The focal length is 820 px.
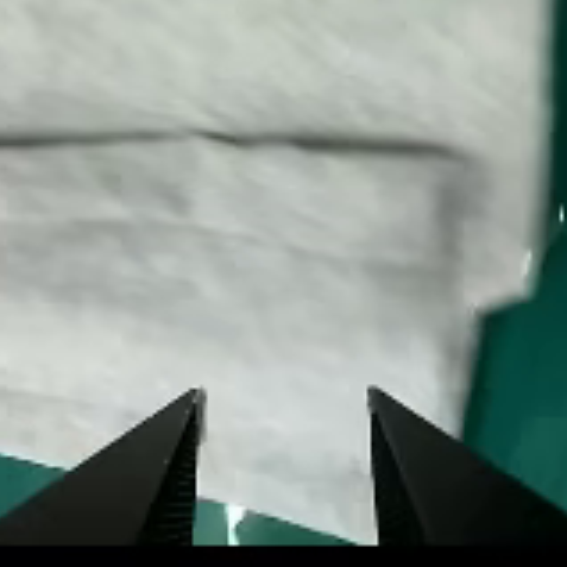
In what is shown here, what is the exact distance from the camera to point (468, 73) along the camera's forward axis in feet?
0.61

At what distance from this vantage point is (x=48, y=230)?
0.792ft

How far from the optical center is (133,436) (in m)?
0.14

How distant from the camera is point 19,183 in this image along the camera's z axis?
23.6 cm

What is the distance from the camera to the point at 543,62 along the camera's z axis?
0.595 feet

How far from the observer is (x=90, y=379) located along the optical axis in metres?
0.27

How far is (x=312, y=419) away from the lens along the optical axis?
0.25m

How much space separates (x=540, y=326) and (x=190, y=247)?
0.10m

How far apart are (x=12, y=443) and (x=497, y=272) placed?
18.5 centimetres

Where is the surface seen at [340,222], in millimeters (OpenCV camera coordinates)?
(15, -16, 213)

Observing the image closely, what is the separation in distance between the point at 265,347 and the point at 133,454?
0.360ft

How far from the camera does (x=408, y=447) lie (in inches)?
5.76

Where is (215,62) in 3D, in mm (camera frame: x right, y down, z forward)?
(-17, -55, 202)

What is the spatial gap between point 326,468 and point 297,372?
3.6 cm

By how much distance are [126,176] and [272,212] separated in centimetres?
4.3

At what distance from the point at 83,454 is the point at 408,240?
0.477ft

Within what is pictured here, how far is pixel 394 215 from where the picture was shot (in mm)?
208

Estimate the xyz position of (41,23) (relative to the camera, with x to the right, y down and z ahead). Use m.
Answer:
(-0.063, -0.068, 0.210)
